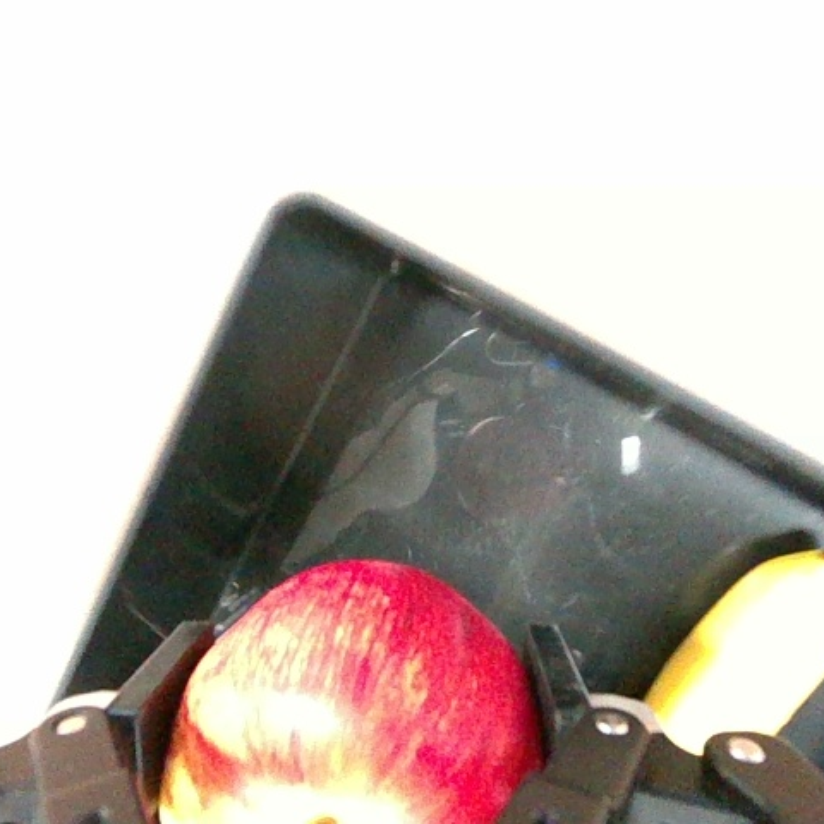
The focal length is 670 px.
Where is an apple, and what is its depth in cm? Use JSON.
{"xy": [363, 699], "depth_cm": 10.5}
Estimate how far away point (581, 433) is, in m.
0.270
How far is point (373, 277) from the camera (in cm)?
28.0
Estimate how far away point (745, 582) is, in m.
0.239
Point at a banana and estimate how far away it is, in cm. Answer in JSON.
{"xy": [778, 630], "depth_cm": 22.4}
